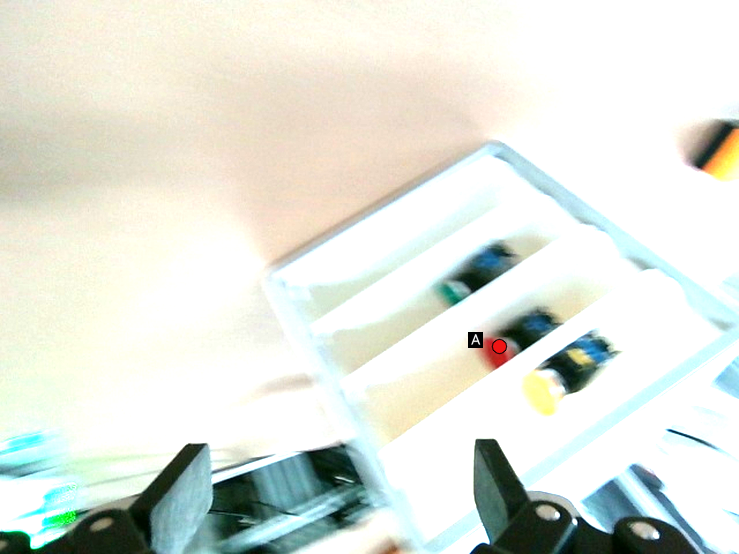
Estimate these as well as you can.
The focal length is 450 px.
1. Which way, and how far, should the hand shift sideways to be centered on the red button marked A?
right by 4.5 inches
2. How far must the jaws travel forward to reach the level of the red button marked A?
about 8.3 inches
